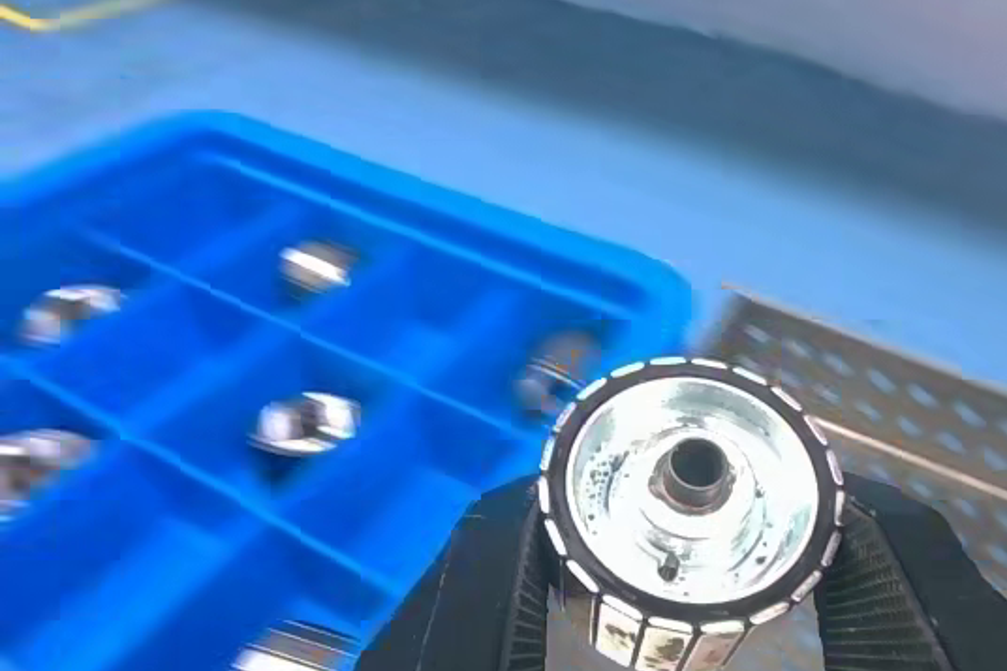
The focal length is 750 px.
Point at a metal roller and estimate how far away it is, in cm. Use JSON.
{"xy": [692, 515], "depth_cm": 8.7}
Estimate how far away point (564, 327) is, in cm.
25.4
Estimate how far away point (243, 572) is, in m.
0.193
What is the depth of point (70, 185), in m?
0.261
